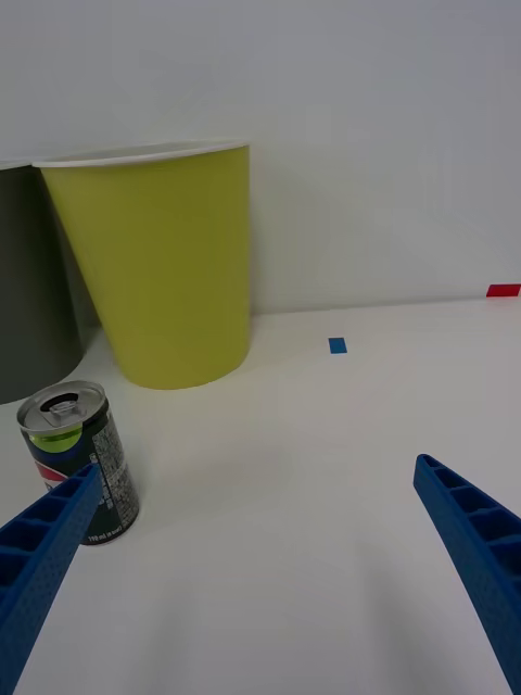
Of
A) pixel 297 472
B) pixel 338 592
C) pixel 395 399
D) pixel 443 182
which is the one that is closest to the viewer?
pixel 338 592

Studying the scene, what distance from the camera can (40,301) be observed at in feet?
1.46

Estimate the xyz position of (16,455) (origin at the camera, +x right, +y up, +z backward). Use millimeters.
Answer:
(-216, -95, -382)

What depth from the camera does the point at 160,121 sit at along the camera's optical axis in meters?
0.49

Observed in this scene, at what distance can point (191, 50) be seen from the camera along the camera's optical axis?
17.89 inches

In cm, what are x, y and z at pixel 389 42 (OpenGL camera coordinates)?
(14.1, 32.7, -44.7)

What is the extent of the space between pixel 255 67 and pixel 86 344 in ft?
1.29

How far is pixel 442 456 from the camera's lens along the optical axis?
1.111 ft

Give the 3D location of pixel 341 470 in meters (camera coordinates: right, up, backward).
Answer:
(0.067, -0.095, -0.336)

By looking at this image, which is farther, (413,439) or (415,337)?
(415,337)

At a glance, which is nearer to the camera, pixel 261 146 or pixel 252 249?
pixel 261 146

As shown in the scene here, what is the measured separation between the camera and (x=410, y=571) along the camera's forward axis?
257 mm

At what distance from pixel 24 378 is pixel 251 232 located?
321 mm

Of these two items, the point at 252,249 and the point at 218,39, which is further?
the point at 252,249

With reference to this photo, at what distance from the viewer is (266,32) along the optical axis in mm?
445

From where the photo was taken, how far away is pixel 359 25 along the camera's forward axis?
441mm

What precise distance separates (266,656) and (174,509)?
4.78 inches

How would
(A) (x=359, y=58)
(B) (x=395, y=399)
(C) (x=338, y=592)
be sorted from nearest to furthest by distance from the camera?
(C) (x=338, y=592) < (B) (x=395, y=399) < (A) (x=359, y=58)

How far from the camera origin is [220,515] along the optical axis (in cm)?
30.6

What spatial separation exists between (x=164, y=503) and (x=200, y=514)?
0.03m

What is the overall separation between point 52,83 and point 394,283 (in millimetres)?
484

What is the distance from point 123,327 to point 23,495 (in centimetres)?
17.2

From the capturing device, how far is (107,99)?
1.571 ft
